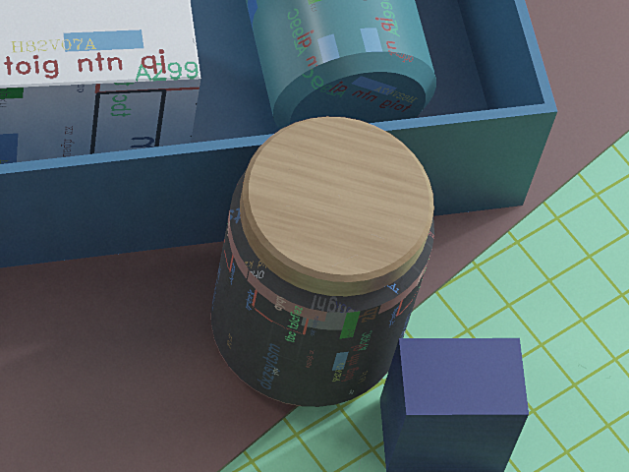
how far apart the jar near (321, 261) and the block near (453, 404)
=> 8.6 cm.
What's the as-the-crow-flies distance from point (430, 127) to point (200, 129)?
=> 11.9 cm.
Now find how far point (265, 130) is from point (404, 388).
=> 16.2 cm.
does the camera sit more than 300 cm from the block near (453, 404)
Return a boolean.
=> False
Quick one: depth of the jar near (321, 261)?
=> 101.2 cm.
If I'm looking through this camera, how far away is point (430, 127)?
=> 108.8 cm.
